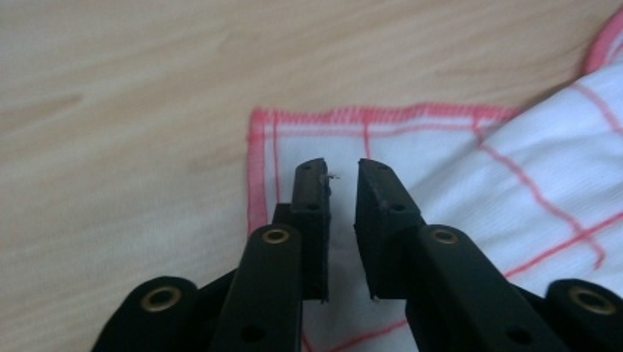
How far off is the checked cloth at x=457, y=163 from whoever took this picture? Reply in plain English.
The checked cloth at x=457, y=163 is at a depth of 13cm.

Estimate the distance from the camera to the spot at pixel x=244, y=222. Reply in plain English.
The depth at the spot at pixel x=244, y=222 is 12cm.

Could you estimate how far the spot at pixel x=152, y=154 is from the camera? Reply in plain English.
The estimated depth of the spot at pixel x=152, y=154 from the camera is 13cm.

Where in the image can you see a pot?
I can't spot any pot.

Please estimate how far the wooden table at x=134, y=110 lies from the spot at pixel x=341, y=81. Reply in plain English.
The real-world distance between the wooden table at x=134, y=110 and the spot at pixel x=341, y=81 is approximately 9cm.

